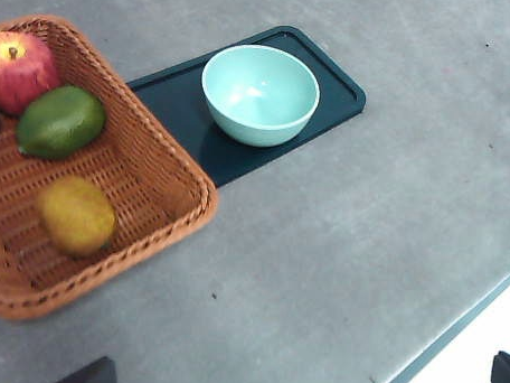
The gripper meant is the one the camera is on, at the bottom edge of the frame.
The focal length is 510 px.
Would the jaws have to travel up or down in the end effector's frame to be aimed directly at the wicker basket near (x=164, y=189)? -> In the gripper's own frame, pointing straight at the wicker basket near (x=164, y=189) requires the gripper to move down.
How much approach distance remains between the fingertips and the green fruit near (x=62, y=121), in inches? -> Moving straight along its axis, the tool tip reaches the level of the green fruit near (x=62, y=121) after 13.9 in.
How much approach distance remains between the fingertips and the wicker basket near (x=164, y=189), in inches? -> Moving straight along its axis, the tool tip reaches the level of the wicker basket near (x=164, y=189) after 13.8 in.
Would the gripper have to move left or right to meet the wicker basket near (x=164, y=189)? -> Horizontally, the wicker basket near (x=164, y=189) is offset from the gripper to the left.
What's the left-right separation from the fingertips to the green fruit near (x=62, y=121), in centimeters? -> Lining my fingers up with the green fruit near (x=62, y=121) takes a sideways move of 21.5 cm left.
